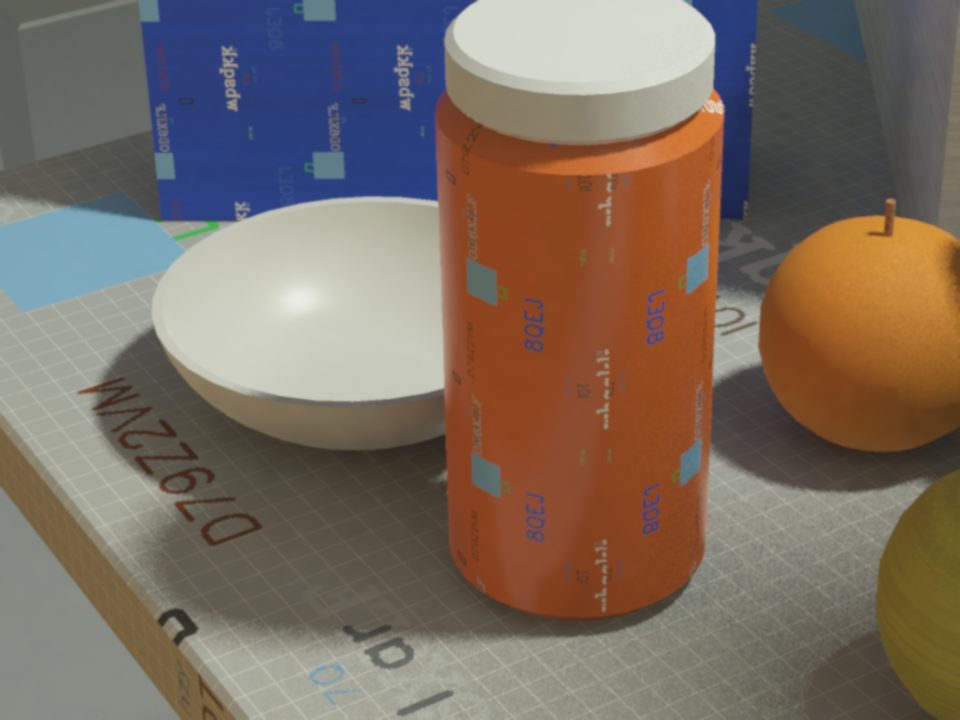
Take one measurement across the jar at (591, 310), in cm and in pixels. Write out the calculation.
Physical span ≈ 6.4 cm
Opposite edges: (442, 310), (715, 310)
Apparent span = 715 - 442 = 273 px
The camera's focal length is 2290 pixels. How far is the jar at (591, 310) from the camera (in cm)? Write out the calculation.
Distance from the camera = focal length · physical span / apparent span = 2290 · 6.4 / 273 = 53.7 cm
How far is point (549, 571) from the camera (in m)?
0.557
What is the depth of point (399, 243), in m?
0.694
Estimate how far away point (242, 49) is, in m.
0.720
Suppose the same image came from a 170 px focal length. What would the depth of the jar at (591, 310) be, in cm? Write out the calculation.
Distance from the camera = focal length · physical span / apparent span = 170 · 6.4 / 273 = 4.0 cm
